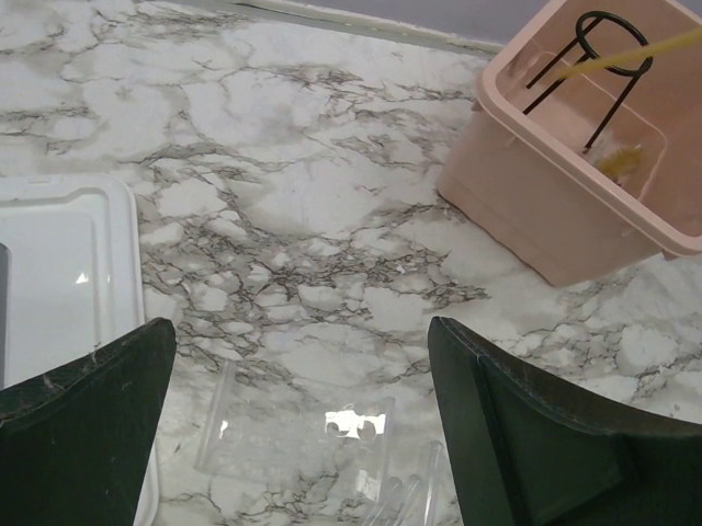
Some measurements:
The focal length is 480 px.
<question>Is nudging the white lid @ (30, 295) to the right in the camera frame the way to close the gap between it and the gripper? Answer in JSON.</question>
<answer>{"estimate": "yes"}</answer>
<question>Is more or less of the white lid found on the photo's right half than on its left half? Answer in JSON.</question>
<answer>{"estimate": "less"}</answer>
<question>In a left-to-right scan of the image, is the pink bin @ (582, 225) met after or before the midpoint? Answer in JSON.</question>
<answer>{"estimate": "after"}</answer>
